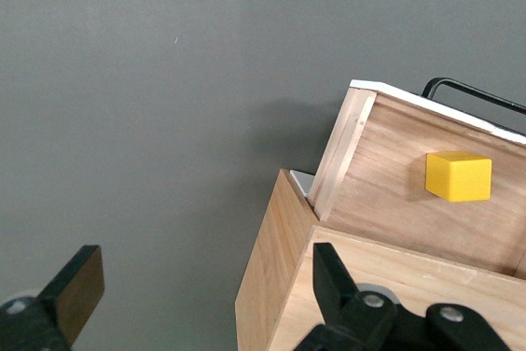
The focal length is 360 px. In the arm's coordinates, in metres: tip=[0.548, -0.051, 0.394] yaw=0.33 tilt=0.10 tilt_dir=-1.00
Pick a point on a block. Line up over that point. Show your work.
Block: at (458, 176)
Going straight down, the gripper lands at: (219, 124)
Gap right in the image ~ 0.273 m
Gap up in the image ~ -0.041 m
Image right, in the arm's axes = (cos(yaw), sin(yaw)) = (cos(0.33), sin(0.33)) = (0.946, 0.324)
Image up, in the arm's axes = (-sin(yaw), cos(yaw)) = (-0.324, 0.946)
Move = gap right * image right + gap up * image up = 0.273 * (0.946, 0.324) + (-0.041) * (-0.324, 0.946) = (0.272, 0.050) m
Goal = tip + move = (0.548, -0.051) + (0.272, 0.050) = (0.820, -0.001) m
Distance to move = sqrt(0.272**2 + 0.050**2) = 0.277 m
Lined up before moving (within 0.02 m)? 0.277 >= 0.02, so no
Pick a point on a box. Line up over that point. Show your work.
Box: at (285, 275)
Going straight down, the gripper lands at: (219, 124)
Gap right in the image ~ 0.074 m
Gap up in the image ~ -0.149 m
Image right, in the arm's axes = (cos(yaw), sin(yaw)) = (cos(0.33), sin(0.33)) = (0.946, 0.324)
Image up, in the arm's axes = (-sin(yaw), cos(yaw)) = (-0.324, 0.946)
Move = gap right * image right + gap up * image up = 0.074 * (0.946, 0.324) + (-0.149) * (-0.324, 0.946) = (0.118, -0.117) m
Goal = tip + move = (0.548, -0.051) + (0.118, -0.117) = (0.666, -0.168) m
Distance to move = sqrt(0.118**2 + (-0.117)**2) = 0.166 m
Lined up before moving (within 0.02 m)? 0.166 >= 0.02, so no
